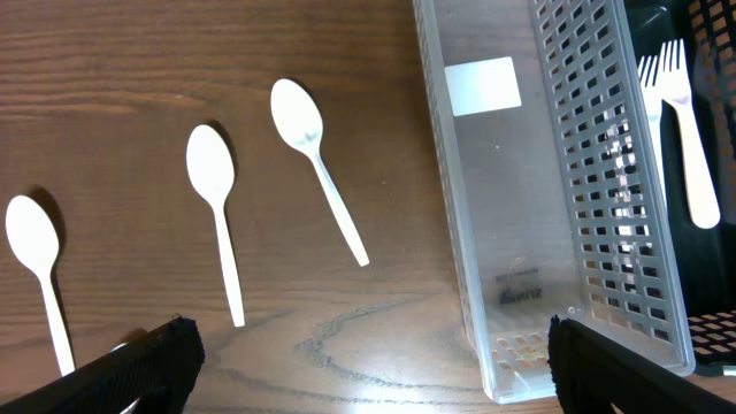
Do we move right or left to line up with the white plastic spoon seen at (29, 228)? left
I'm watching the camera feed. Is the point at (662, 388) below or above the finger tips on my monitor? below
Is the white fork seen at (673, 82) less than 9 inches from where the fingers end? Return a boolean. false
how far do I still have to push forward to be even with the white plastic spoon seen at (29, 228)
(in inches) 7.7 inches
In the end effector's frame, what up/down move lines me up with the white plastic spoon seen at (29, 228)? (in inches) 3.1 inches down
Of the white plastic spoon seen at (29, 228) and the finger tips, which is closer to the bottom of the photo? the finger tips
